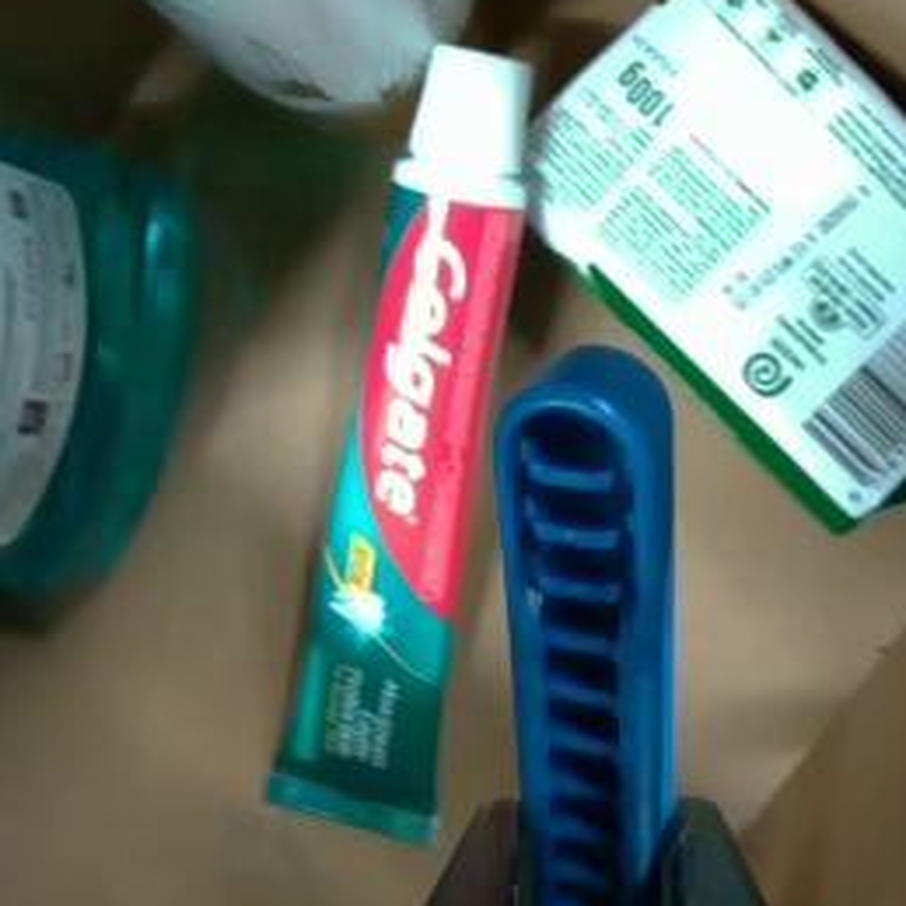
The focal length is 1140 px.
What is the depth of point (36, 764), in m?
0.191
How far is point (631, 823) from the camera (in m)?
0.083
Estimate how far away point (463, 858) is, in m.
0.081
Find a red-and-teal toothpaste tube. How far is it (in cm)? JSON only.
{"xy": [362, 750], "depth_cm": 21.3}
